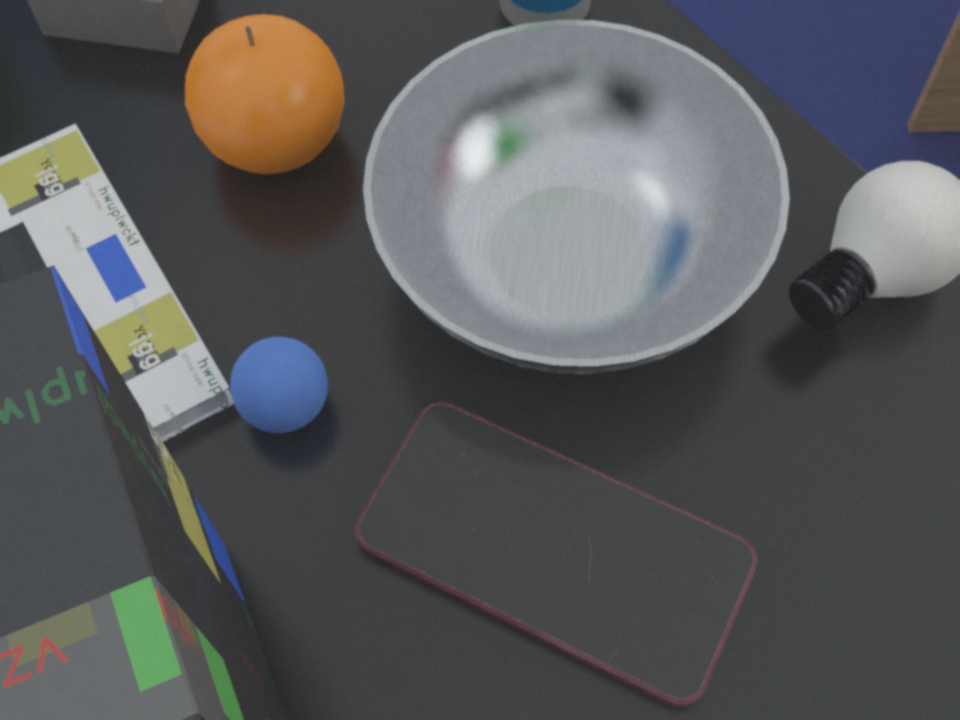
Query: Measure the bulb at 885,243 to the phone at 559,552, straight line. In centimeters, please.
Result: 18.5
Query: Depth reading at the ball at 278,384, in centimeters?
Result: 48.0
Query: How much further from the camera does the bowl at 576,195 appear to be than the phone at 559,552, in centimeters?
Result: 8.6
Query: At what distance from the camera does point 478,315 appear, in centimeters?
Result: 52.2
